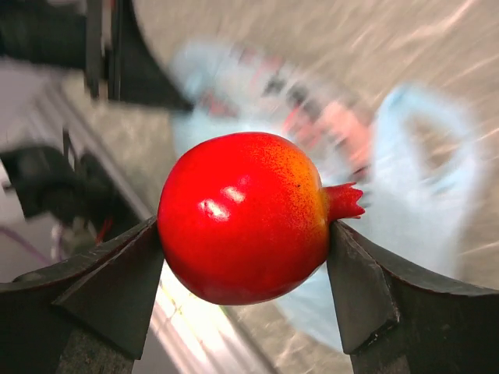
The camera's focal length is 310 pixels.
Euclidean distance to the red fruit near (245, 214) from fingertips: 39 millimetres
